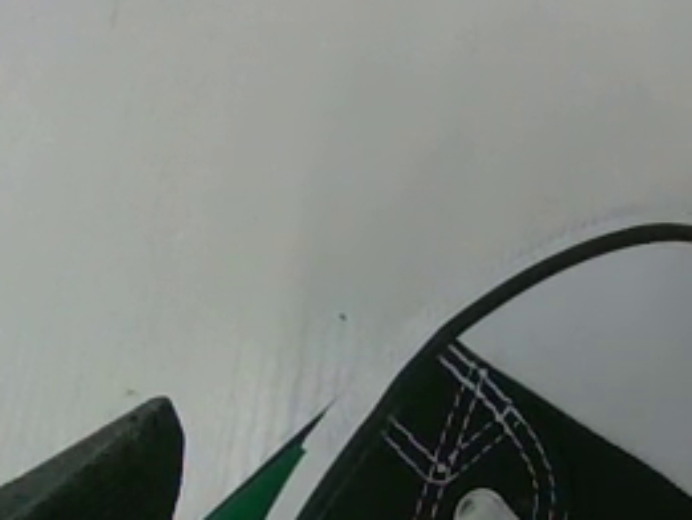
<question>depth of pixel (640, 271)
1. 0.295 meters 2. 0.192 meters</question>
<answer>2</answer>
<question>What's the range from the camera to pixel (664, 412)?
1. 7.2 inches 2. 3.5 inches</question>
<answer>1</answer>
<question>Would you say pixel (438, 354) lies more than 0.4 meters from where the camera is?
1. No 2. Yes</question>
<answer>1</answer>
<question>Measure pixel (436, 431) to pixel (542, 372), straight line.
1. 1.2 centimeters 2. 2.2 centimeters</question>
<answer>2</answer>
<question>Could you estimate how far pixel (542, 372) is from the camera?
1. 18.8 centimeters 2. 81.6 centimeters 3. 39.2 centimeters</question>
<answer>1</answer>
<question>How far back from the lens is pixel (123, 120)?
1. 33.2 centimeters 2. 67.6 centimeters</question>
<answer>1</answer>
